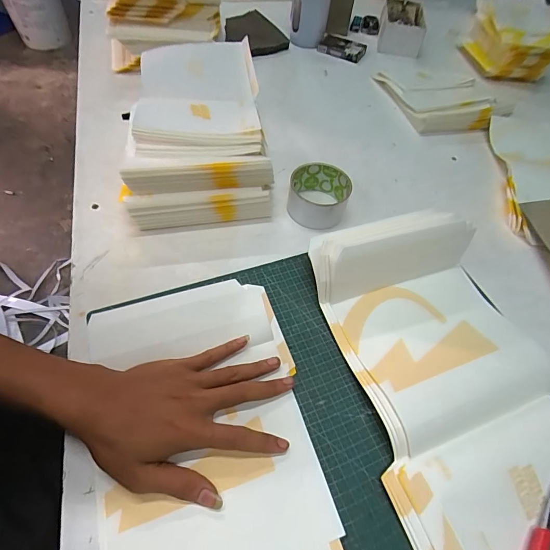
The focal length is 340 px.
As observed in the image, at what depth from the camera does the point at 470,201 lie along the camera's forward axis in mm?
520

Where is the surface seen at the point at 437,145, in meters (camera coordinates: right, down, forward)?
(0.292, -0.232, 0.613)

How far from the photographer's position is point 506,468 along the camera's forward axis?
29.9 cm

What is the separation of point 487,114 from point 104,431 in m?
0.771

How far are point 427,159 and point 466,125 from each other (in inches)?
4.99

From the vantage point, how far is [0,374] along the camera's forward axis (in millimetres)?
271

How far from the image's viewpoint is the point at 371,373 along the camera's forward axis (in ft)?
1.093

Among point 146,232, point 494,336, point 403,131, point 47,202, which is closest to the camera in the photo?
point 494,336

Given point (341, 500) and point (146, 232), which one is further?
point (146, 232)

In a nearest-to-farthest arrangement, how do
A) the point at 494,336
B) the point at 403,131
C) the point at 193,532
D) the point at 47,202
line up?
the point at 193,532
the point at 494,336
the point at 403,131
the point at 47,202

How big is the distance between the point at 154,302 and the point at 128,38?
1.883 feet

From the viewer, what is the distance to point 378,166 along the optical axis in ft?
1.900

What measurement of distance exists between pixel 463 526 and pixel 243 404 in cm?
20.4

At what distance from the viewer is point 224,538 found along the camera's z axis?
26.6 centimetres

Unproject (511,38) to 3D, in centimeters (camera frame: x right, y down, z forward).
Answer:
(51.2, -51.3, 74.0)

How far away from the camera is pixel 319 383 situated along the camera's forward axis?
344 millimetres

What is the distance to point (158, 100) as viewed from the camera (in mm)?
484

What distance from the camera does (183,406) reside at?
0.289 meters

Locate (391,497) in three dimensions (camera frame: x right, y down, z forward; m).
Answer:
(0.099, 0.189, 0.289)

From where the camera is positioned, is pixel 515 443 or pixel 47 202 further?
pixel 47 202

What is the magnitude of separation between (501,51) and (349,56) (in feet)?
1.092

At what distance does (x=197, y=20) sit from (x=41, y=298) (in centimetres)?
92.4
